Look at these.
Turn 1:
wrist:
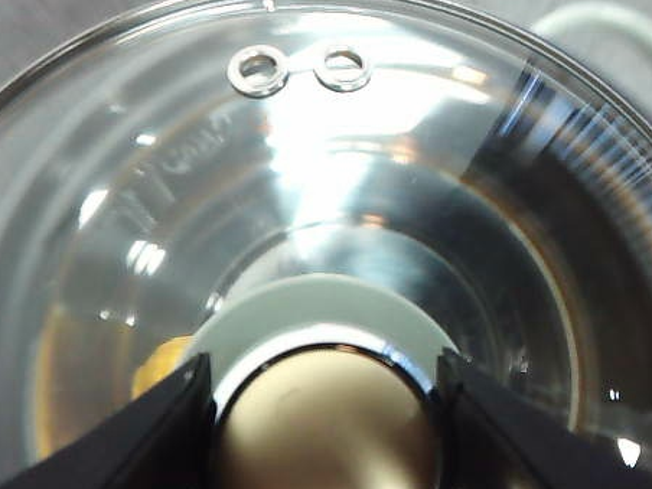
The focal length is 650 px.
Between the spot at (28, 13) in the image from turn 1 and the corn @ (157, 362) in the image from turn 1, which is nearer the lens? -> the corn @ (157, 362) in the image from turn 1
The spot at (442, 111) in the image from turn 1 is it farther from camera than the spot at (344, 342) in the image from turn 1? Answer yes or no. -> yes
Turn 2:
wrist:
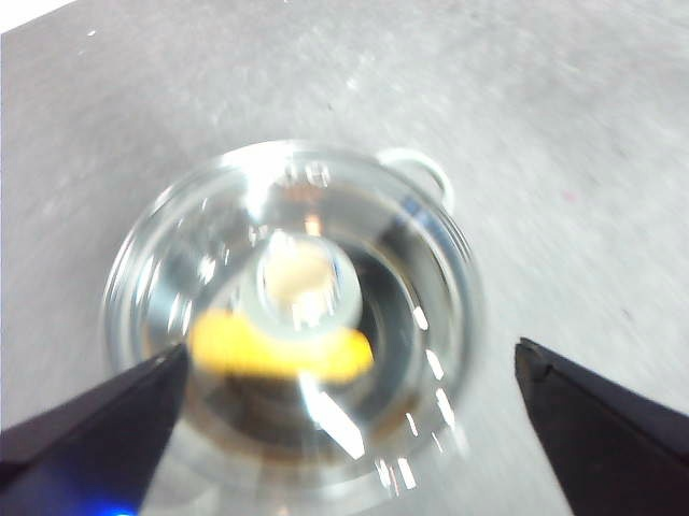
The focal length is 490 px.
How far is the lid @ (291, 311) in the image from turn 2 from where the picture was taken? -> roughly 25.8 centimetres
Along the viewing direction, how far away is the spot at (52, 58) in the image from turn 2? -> roughly 53.8 centimetres
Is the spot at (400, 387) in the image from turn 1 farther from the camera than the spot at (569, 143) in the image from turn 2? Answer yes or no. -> no
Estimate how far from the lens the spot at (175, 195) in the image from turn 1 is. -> roughly 19.5 centimetres
